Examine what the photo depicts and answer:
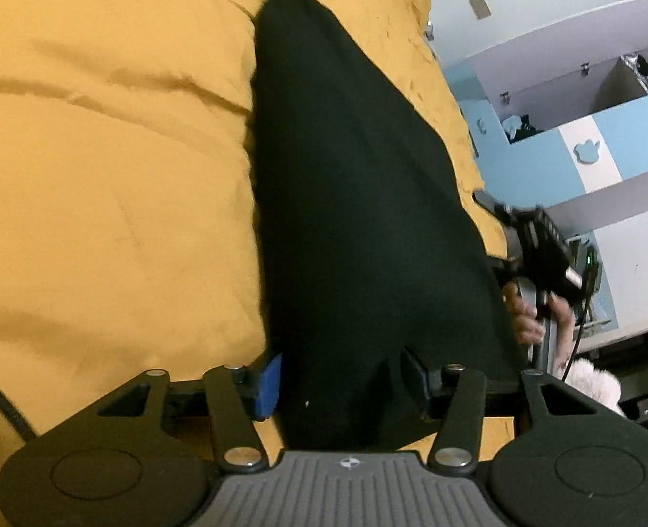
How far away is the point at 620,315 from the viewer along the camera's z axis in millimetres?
1677

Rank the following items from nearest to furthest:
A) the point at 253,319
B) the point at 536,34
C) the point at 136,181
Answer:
the point at 136,181
the point at 253,319
the point at 536,34

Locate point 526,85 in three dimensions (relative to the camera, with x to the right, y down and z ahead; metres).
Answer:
(1.277, -1.154, 1.820)

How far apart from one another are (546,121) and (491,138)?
672mm

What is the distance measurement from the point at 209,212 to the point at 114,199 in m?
0.049

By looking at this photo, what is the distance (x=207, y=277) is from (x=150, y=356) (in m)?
0.045

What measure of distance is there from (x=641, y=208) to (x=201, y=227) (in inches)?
98.23

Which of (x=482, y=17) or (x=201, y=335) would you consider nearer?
(x=201, y=335)

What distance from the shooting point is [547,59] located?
1604mm

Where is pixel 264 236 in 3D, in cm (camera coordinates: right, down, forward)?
(-3.1, -1.4, 18.2)

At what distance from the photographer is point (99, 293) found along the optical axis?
105mm

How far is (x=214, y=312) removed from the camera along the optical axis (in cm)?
14.6

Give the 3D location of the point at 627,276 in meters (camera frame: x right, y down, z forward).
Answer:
(1.916, 0.078, 1.672)

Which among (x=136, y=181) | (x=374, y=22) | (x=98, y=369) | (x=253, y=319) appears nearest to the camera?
(x=98, y=369)

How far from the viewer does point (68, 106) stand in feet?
0.345

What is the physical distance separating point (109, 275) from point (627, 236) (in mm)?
2574

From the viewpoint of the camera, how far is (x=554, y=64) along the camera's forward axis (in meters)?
1.625

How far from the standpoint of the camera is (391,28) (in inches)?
26.73

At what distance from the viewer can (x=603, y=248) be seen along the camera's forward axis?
1.786m

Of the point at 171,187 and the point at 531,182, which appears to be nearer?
the point at 171,187

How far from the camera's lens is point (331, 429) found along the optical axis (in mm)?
154

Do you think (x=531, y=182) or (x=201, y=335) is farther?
(x=531, y=182)

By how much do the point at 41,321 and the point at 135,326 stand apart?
36mm
